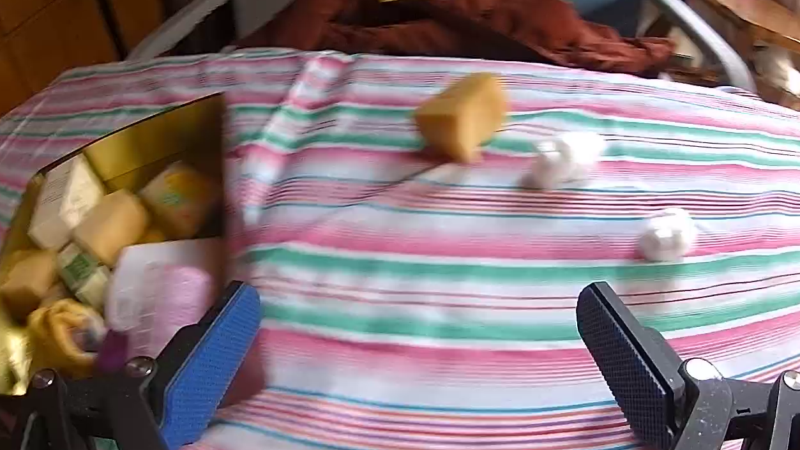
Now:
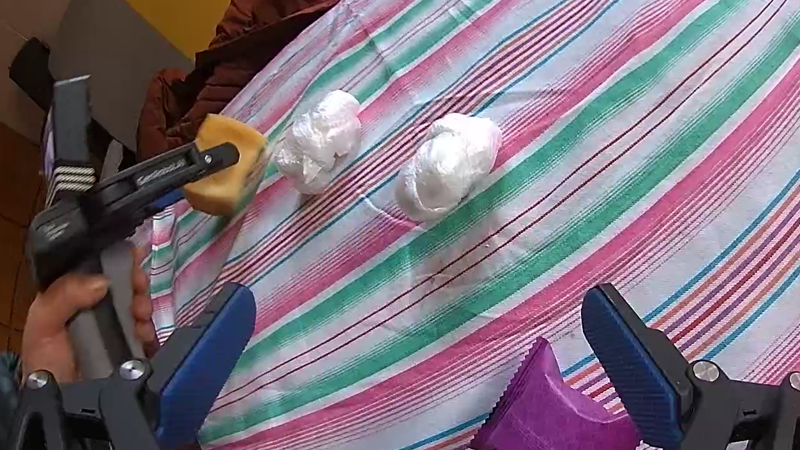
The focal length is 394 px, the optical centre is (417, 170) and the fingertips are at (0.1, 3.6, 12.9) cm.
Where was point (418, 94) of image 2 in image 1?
[638, 181]
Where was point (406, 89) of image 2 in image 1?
[630, 171]
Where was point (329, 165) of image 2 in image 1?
[569, 179]
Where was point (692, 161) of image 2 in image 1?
[769, 315]
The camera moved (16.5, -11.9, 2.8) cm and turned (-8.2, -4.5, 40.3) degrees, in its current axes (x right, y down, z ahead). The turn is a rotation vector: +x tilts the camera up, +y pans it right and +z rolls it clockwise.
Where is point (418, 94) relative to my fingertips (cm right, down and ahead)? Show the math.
Same point in image 1: (638, 181)
Lens distortion: too large to triangulate
Depth: about 26.0 cm
Right of the camera = (x - centre x) * depth / focal length = (418 - 417) * 26.0 / 394 = 0.1 cm
Down from the camera = (y - centre y) * depth / focal length = (94 - 170) * 26.0 / 394 = -5.0 cm
Offset = (right, down, depth) - fingertips = (0.1, -5.0, 26.0) - (0.1, 3.6, 12.9) = (0.0, -8.6, 13.1) cm
Between the fingers? no
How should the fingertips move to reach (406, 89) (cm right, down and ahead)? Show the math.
Same point in image 1: (630, 171)
Lens distortion: too large to triangulate
Depth: about 26.7 cm
Right of the camera = (x - centre x) * depth / focal length = (406 - 417) * 26.7 / 394 = -0.7 cm
Down from the camera = (y - centre y) * depth / focal length = (89 - 170) * 26.7 / 394 = -5.5 cm
Offset = (right, down, depth) - fingertips = (-0.7, -5.5, 26.7) - (0.1, 3.6, 12.9) = (-0.8, -9.1, 13.8) cm
Between the fingers? no
